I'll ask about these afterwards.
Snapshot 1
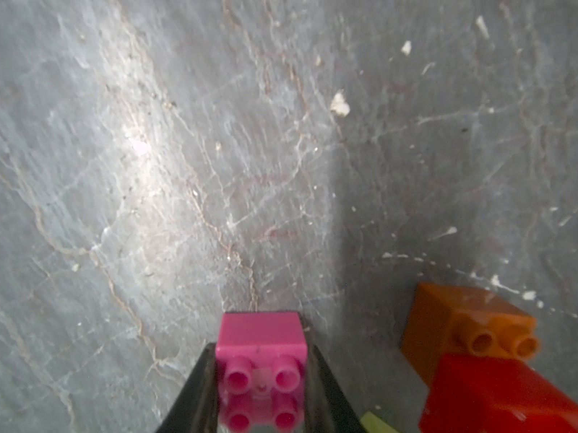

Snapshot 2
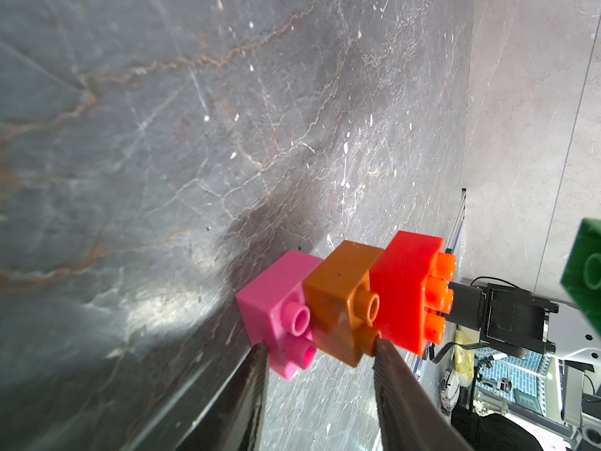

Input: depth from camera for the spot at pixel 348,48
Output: I'd estimate 12.3 cm.
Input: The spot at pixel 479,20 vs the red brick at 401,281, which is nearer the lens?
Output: I'd say the red brick at 401,281.
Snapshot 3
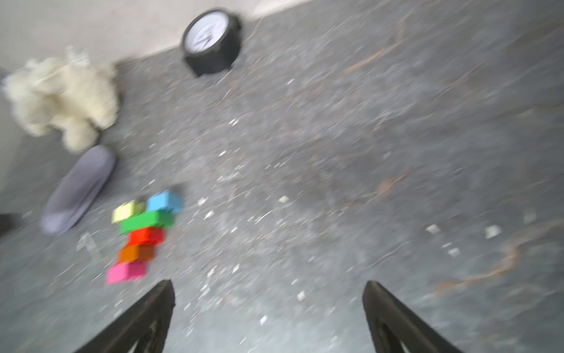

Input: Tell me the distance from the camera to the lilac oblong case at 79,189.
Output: The depth is 33.5 cm.
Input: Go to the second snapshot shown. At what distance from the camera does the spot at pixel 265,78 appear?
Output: Its depth is about 8.7 cm.
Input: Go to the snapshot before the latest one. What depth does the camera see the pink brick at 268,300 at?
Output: That's 8.3 cm.
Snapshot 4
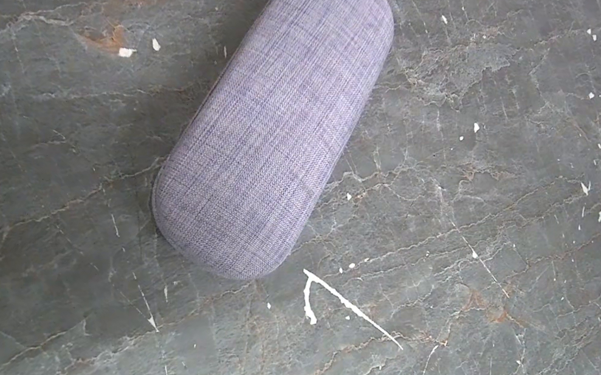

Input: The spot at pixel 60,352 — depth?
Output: 14.3 cm, roughly.
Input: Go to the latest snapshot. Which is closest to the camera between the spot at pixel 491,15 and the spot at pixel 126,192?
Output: The spot at pixel 126,192 is nearer the lens.
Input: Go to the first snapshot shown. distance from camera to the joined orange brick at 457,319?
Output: The joined orange brick at 457,319 sits about 9.1 cm away.
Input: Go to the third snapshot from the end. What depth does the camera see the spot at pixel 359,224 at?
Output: About 15.9 cm from the camera.
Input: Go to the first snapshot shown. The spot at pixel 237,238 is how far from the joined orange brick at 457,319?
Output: About 8.2 cm, straight-line.
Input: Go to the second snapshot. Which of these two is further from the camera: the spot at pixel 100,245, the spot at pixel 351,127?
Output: That would be the spot at pixel 351,127.
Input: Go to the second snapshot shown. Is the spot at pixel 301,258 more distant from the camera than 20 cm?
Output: No.
